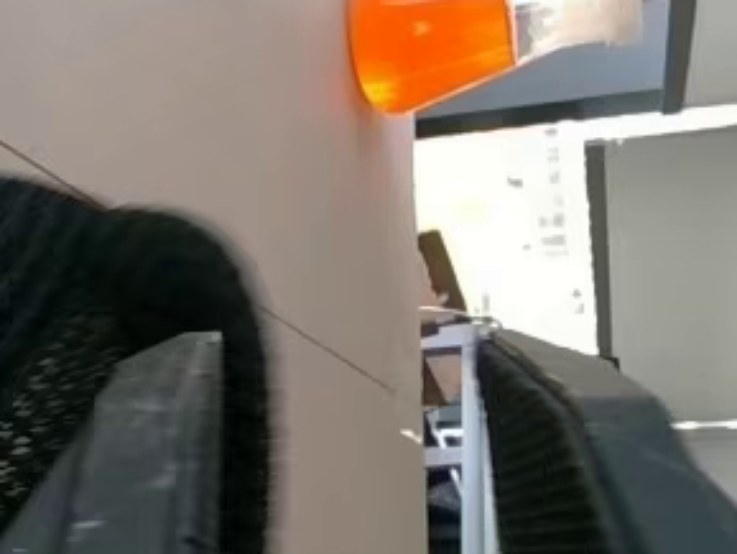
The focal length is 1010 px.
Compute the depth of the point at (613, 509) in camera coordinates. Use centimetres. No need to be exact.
Approx. 7 centimetres
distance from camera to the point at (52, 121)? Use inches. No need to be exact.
Approx. 10 inches
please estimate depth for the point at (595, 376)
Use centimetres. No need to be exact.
Approx. 9 centimetres
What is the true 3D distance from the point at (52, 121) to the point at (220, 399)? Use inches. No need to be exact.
Approx. 7 inches
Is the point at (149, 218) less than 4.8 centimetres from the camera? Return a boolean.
False
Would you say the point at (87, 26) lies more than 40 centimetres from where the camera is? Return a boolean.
False
